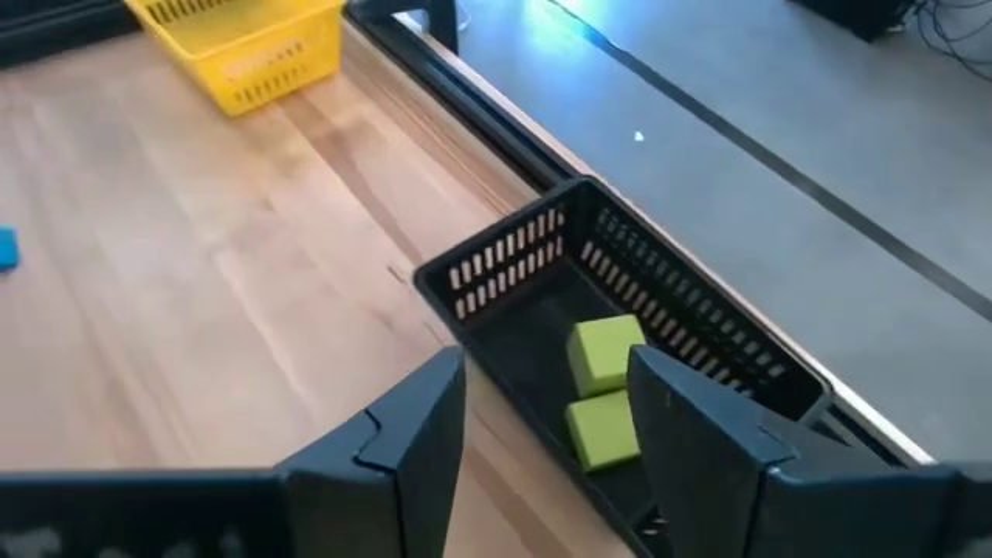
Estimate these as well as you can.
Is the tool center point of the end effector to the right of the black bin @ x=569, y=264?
No
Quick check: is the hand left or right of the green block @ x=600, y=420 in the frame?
left
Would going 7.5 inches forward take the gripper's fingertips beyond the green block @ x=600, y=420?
Yes
